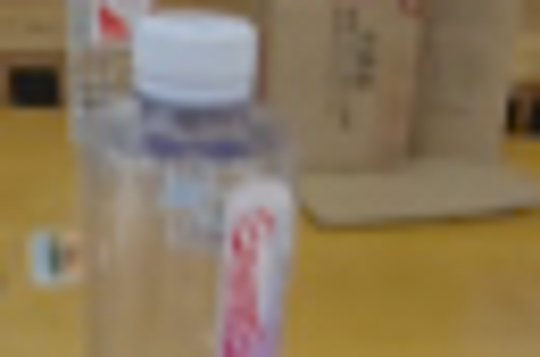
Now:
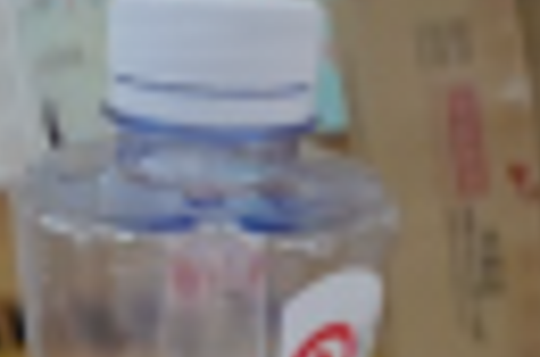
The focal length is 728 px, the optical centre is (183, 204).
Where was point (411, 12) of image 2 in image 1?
out of view
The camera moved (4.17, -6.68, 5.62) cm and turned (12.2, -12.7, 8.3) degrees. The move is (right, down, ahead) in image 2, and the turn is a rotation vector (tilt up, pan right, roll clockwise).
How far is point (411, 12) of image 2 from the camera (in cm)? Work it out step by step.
Same point in image 1: out of view, so can't triangulate
Depth ≈ 44.6 cm
